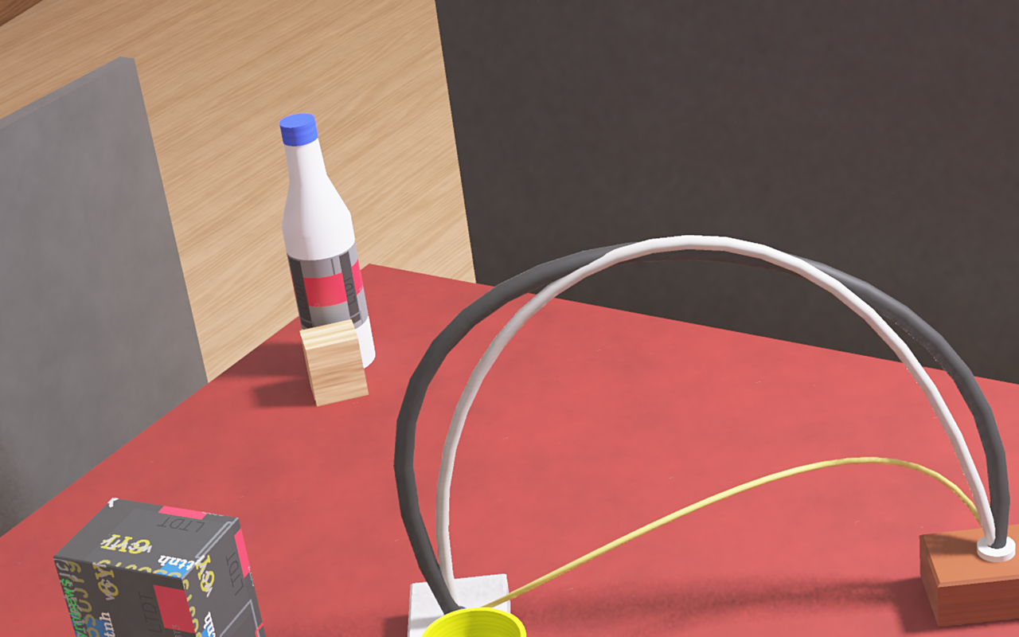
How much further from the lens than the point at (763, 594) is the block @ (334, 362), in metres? 0.29 metres
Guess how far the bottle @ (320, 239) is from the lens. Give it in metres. 1.58 metres
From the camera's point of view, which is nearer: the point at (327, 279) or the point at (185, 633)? The point at (185, 633)
